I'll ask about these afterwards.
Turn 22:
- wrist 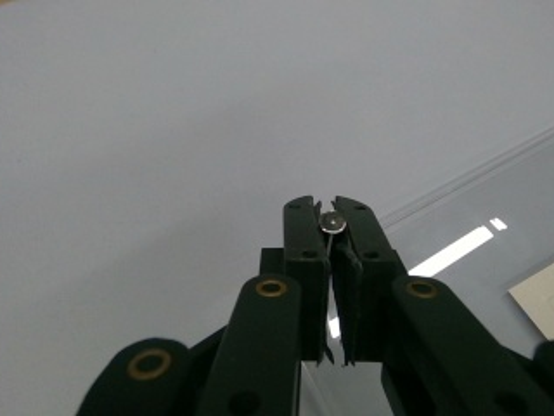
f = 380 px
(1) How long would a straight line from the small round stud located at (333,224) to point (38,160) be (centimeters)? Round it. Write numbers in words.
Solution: Fifteen centimetres
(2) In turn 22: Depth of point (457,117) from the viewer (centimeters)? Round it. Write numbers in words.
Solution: Nineteen centimetres
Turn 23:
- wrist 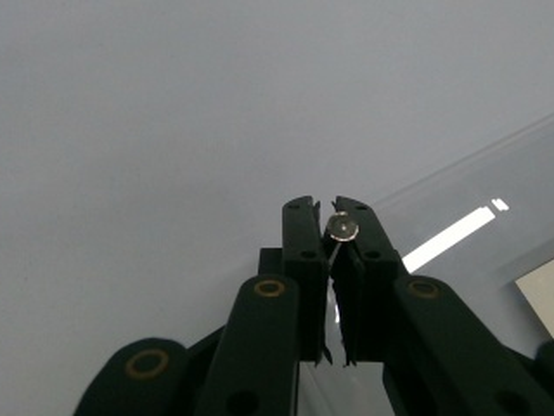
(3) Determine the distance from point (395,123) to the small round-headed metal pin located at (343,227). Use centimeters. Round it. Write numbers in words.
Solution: Nine centimetres
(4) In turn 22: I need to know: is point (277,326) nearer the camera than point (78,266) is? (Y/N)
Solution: Y
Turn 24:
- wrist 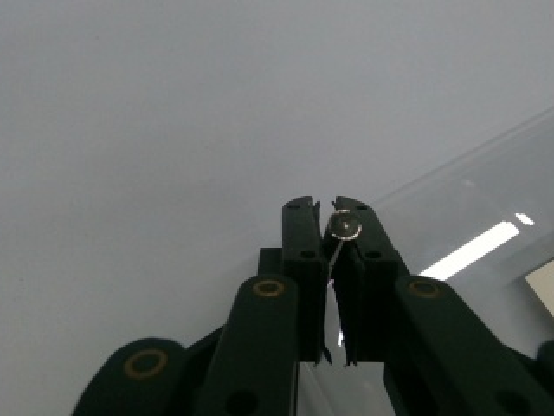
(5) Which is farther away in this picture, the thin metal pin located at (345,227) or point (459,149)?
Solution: Point (459,149)
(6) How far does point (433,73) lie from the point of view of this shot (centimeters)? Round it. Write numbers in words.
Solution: Sixteen centimetres
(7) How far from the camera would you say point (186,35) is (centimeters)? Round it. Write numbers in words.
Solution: Fifteen centimetres
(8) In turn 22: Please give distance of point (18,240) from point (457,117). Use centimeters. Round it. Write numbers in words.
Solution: Twenty-one centimetres
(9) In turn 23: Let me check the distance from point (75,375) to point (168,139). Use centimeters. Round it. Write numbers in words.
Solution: Nine centimetres
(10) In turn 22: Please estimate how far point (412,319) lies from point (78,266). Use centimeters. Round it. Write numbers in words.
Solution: Fourteen centimetres
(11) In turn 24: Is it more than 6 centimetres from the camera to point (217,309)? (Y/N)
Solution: Y
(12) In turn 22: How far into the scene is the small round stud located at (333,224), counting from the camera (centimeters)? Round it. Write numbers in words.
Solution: Nine centimetres
